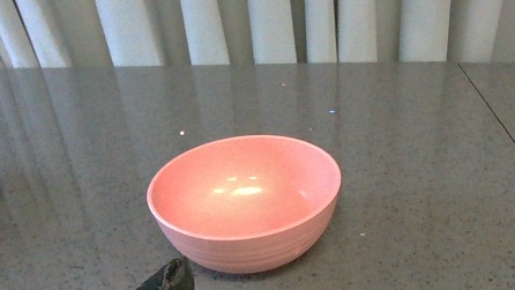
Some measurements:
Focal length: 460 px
The lateral move that lines the hand up with the bowl at <244, 201> is 8.0 centimeters to the left.
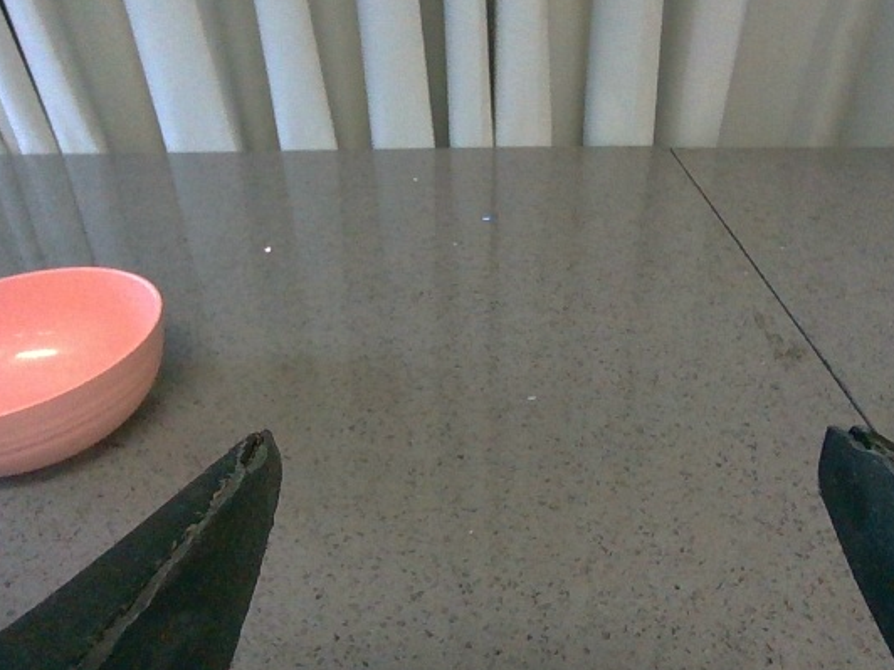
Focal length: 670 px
The lateral move that lines the hand up with the bowl at <39, 363> is 25.8 centimeters to the left.
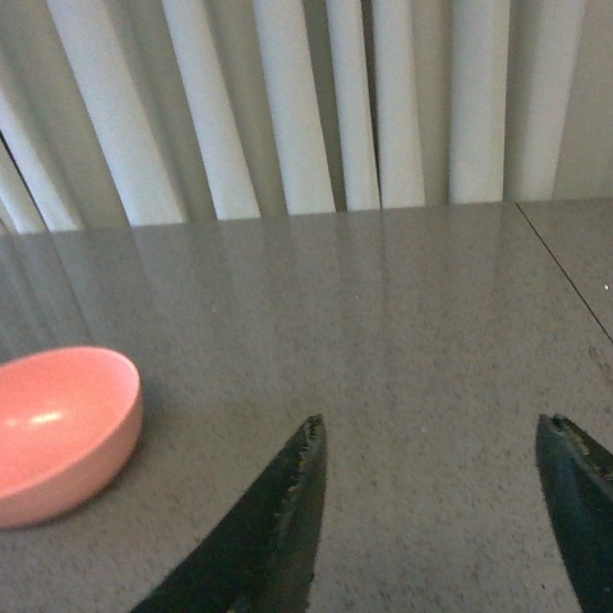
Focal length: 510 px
The lateral move that lines the hand up with the bowl at <44, 436> is 24.6 centimeters to the left.
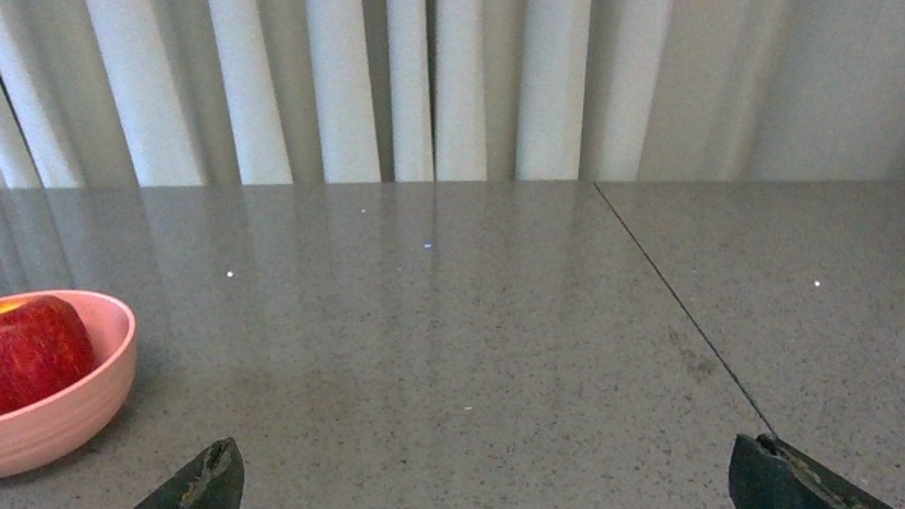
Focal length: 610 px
The lateral move that lines the hand up with the bowl at <38, 415> is 18.6 centimeters to the left.
